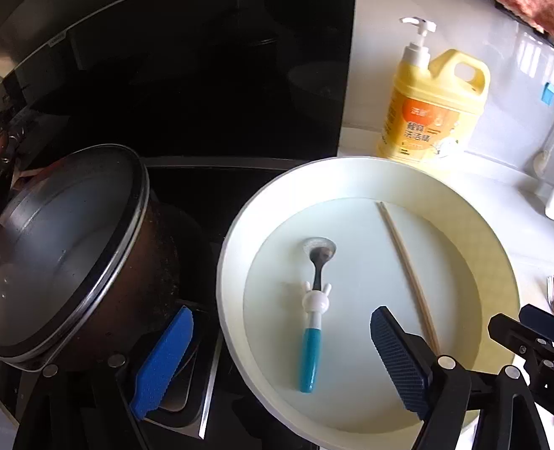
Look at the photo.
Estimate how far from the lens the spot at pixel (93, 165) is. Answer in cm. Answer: It's about 18.4 centimetres away.
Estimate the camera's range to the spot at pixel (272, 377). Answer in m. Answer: About 0.183 metres.
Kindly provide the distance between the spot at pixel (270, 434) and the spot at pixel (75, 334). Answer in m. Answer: Straight line: 0.178 metres.
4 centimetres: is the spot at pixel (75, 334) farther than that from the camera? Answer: Yep.
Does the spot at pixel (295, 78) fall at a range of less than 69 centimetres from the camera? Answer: Yep.
